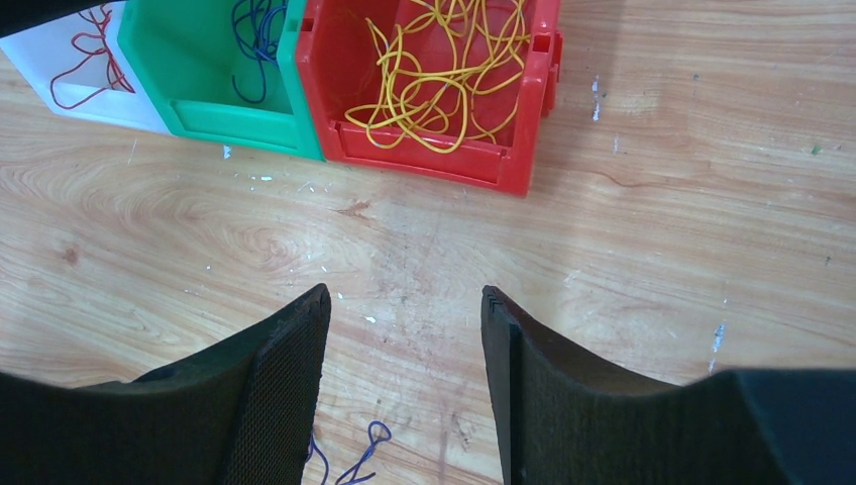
Q1. What horizontal direction, left or right, takes the green plastic bin at (177, 34) to the small white plastic bin at (39, 51) in this picture?
A1. left

Q2. Is the green plastic bin at (177, 34) to the left or right of the red plastic bin at (337, 55) in the image?
A2. left

